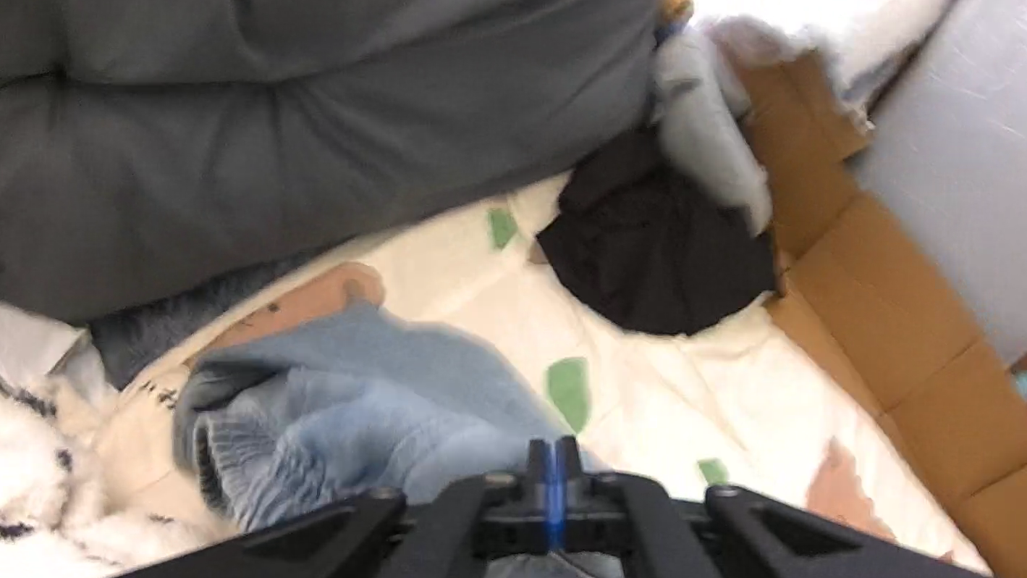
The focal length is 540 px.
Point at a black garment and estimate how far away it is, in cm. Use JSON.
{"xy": [639, 243], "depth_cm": 56.6}
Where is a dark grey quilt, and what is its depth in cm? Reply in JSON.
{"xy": [273, 47], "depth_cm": 32.2}
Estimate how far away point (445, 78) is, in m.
0.437
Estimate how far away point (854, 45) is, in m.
0.528
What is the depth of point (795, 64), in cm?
63.8
